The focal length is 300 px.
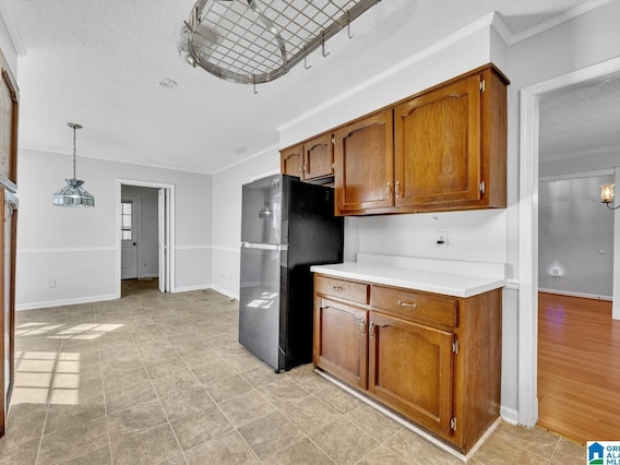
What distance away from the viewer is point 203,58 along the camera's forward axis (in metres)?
1.79

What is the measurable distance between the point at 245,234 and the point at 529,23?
8.51ft

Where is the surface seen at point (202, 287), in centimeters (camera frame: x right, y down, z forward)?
(-218, 112, 605)

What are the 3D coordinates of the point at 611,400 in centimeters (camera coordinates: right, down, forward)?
(213, 119, 223)

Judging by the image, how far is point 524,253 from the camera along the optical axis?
1881 mm

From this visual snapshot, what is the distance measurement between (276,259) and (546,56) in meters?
2.23

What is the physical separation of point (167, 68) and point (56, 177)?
3.73 m

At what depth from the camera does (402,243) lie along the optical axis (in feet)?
8.54

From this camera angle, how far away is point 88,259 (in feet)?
16.0

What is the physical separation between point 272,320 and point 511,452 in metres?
1.76

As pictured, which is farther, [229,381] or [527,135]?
[229,381]

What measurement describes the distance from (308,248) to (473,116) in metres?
1.54

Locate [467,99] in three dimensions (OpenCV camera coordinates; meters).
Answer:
(0.93, -0.78, 1.83)

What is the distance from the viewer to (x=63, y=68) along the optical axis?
223cm

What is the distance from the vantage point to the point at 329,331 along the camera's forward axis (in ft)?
7.91

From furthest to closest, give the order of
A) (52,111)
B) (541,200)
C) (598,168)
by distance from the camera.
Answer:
(541,200) → (598,168) → (52,111)

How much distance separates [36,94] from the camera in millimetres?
2660

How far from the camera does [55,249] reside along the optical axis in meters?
4.59

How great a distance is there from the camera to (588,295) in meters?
5.70

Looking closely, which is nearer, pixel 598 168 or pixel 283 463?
pixel 283 463

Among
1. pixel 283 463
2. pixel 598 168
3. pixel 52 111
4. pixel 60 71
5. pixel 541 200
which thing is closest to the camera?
pixel 283 463

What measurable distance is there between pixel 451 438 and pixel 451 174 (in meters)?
1.48
